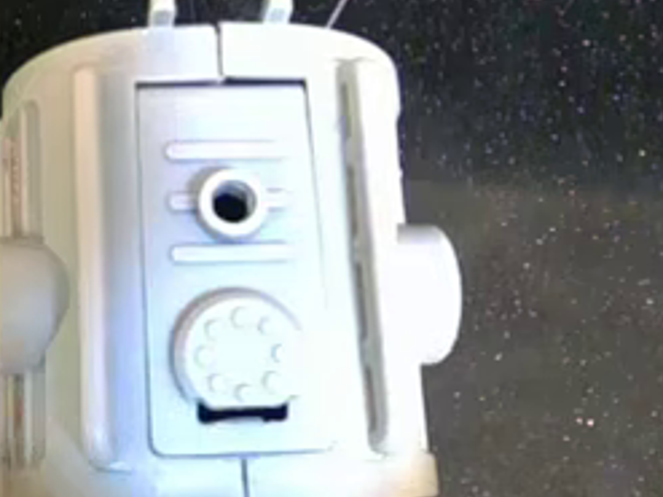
1. Identify the one closer to the camera: the spot at pixel 390,355 or the spot at pixel 441,452.
the spot at pixel 390,355
2. What's the z-distance of the truck seen at 213,326 from the camera?
approximately 82 millimetres
3. How far back from the lens is the spot at pixel 444,315?
approximately 94 millimetres
4. Camera-to-spot at pixel 124,130 range?
approximately 87 millimetres
5. Camera-to-spot at pixel 334,441 range?
approximately 84 millimetres
6. How far from the camera would you say the spot at pixel 232,127 is?
approximately 90 millimetres
7. How far is the spot at pixel 444,315 to the truck seen at 213,326?
approximately 25 millimetres
